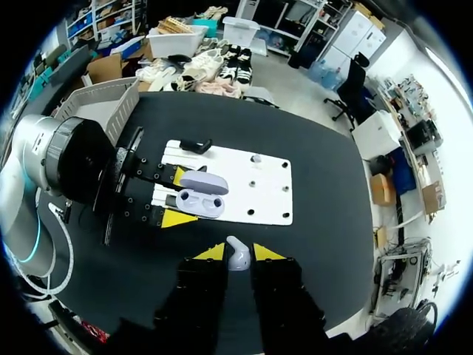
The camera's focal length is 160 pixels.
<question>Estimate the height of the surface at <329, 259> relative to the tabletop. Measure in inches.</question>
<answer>Its height is 0.0 inches.</answer>
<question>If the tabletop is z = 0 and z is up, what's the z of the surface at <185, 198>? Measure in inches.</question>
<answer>Its height is 6.1 inches.</answer>
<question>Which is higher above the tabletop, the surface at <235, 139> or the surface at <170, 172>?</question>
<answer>The surface at <170, 172> is higher.</answer>
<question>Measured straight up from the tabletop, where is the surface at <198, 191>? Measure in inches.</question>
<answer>Its height is 6.3 inches.</answer>
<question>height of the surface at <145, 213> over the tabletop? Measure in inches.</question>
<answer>Its height is 6.3 inches.</answer>
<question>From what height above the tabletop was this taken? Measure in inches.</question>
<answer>It's 12.2 inches up.</answer>
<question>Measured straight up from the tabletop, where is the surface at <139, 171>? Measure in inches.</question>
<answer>Its height is 6.5 inches.</answer>
